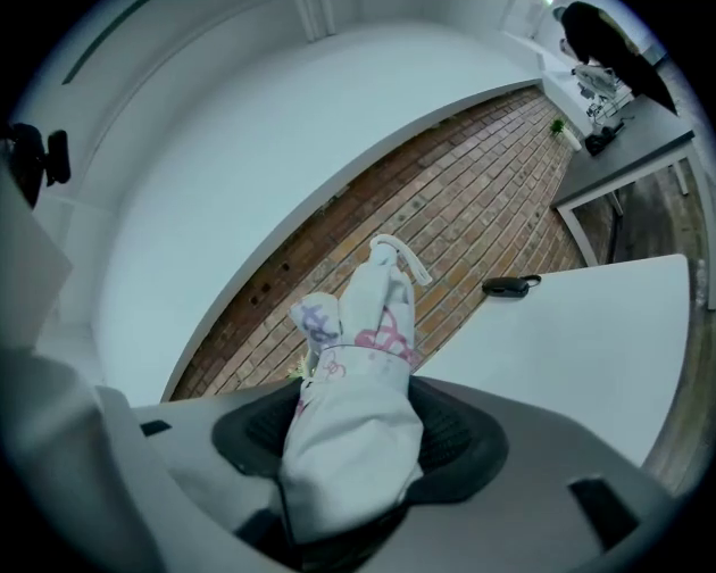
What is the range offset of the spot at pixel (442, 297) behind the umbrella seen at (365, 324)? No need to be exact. Roughly 50 cm
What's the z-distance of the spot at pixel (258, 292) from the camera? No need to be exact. Roughly 63 cm
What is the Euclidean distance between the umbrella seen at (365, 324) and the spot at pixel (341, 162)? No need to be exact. Roughly 59 cm
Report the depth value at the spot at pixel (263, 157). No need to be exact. Roughly 51 cm
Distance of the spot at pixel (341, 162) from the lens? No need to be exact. Roughly 49 cm
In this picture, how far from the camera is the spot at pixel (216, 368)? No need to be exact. Roughly 62 cm
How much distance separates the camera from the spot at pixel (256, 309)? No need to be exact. Roughly 62 cm
